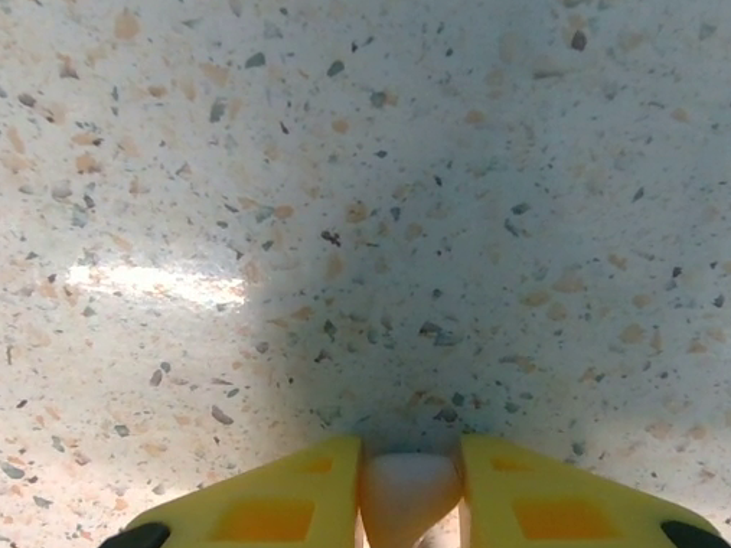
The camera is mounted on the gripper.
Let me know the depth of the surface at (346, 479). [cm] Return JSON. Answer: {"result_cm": 7.5}
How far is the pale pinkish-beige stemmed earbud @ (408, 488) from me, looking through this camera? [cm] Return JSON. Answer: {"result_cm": 8.4}
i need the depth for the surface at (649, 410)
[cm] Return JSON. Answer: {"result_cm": 8.6}
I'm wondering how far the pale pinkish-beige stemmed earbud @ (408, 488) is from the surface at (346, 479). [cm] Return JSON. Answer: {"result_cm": 1.3}
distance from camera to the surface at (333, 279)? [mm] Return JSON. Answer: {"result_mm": 81}
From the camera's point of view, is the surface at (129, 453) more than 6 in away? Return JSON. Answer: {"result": false}
